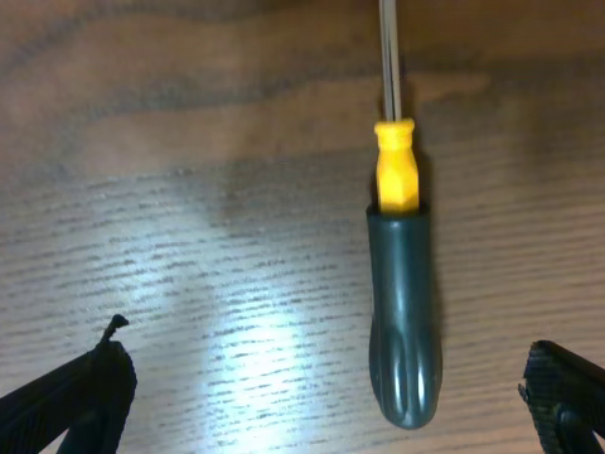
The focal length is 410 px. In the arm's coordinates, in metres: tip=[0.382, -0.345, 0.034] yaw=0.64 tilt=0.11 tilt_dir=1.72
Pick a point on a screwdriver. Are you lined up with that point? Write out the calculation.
Screwdriver: pixel (406, 341)
Where the gripper would land: (318, 290)
Offset right in the picture ≈ 0.025 m
Offset up in the picture ≈ -0.007 m
Picture right, in the arm's axes = (cos(yaw), sin(yaw)) = (cos(0.64), sin(0.64)) = (0.802, 0.597)
Picture up, in the arm's axes = (-sin(yaw), cos(yaw)) = (-0.597, 0.802)
Move = offset right * picture right + offset up * picture up = 0.025 * (0.802, 0.597) + (-0.007) * (-0.597, 0.802) = (0.024, 0.009) m
New position = tip + move = (0.382, -0.345) + (0.024, 0.009) = (0.406, -0.336) m
Length of the move = sqrt(0.024^2 + 0.009^2) = 0.026 m
Lined up (within 0.02 m)? 0.026 >= 0.02, so no
